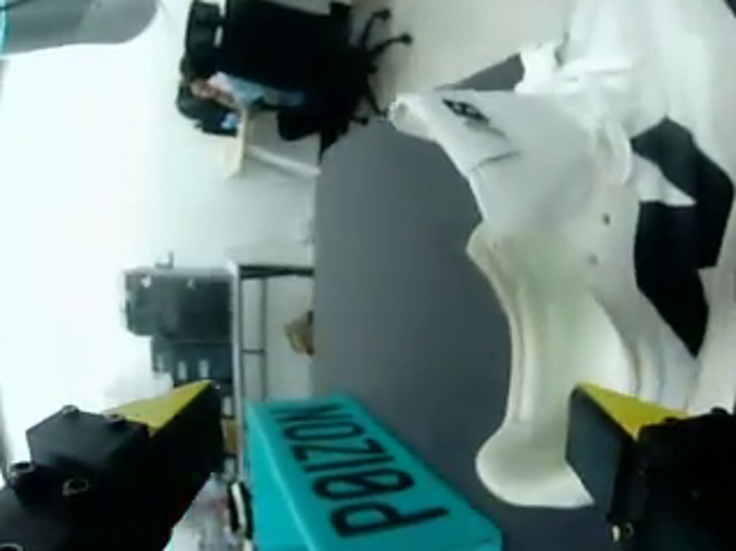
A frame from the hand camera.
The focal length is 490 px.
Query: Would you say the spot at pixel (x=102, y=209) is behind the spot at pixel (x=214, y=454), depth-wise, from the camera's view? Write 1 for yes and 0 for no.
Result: 1
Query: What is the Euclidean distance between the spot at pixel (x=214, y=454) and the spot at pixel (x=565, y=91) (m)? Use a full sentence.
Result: The spot at pixel (x=214, y=454) and the spot at pixel (x=565, y=91) are 0.19 metres apart.
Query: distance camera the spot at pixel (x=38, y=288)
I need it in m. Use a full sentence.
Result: The distance from the camera to the spot at pixel (x=38, y=288) comes out to 2.67 metres.
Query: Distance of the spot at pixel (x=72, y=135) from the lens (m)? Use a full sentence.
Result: The estimated depth of the spot at pixel (x=72, y=135) from the camera is 2.63 metres.
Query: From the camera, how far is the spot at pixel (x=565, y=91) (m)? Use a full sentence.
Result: The spot at pixel (x=565, y=91) lies at roughly 0.19 metres from the camera.
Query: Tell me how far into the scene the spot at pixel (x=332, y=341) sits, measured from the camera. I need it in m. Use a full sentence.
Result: From the lens, the spot at pixel (x=332, y=341) is about 0.82 metres away.
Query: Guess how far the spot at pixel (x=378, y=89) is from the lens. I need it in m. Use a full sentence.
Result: The depth at the spot at pixel (x=378, y=89) is 2.59 metres.
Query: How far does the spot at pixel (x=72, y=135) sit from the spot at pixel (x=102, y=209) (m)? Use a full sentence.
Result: The 3D distance between the spot at pixel (x=102, y=209) and the spot at pixel (x=72, y=135) comes to 0.52 metres.
